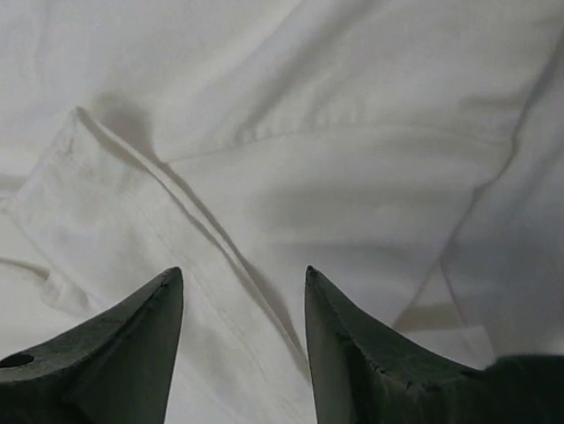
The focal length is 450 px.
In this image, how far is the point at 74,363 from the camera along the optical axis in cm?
7.1

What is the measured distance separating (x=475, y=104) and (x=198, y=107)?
10.5 cm

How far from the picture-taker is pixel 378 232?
0.173 m

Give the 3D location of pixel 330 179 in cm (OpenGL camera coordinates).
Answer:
(1.8, 1.2, -17.5)

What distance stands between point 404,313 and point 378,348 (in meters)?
0.100

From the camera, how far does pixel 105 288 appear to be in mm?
235

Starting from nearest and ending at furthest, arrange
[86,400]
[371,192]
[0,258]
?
[86,400], [371,192], [0,258]

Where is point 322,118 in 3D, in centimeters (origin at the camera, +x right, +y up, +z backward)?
(1.5, 3.5, -17.0)

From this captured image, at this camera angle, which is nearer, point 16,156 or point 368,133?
point 368,133

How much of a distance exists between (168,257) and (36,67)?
0.371ft

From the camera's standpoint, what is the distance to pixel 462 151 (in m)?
0.156

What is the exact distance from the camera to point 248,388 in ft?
0.710

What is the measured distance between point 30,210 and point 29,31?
9.2cm

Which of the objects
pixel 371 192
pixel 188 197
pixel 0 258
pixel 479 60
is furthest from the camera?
pixel 0 258

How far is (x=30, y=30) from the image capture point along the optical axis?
21.0cm

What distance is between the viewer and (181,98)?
0.623ft

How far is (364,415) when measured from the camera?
64mm

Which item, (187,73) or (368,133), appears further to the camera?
(187,73)

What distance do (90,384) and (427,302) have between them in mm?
135

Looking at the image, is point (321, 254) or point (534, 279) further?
point (321, 254)

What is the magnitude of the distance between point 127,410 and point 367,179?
116 millimetres

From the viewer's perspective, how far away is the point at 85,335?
87 mm

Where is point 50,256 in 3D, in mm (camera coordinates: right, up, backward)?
(-130, -25, -246)
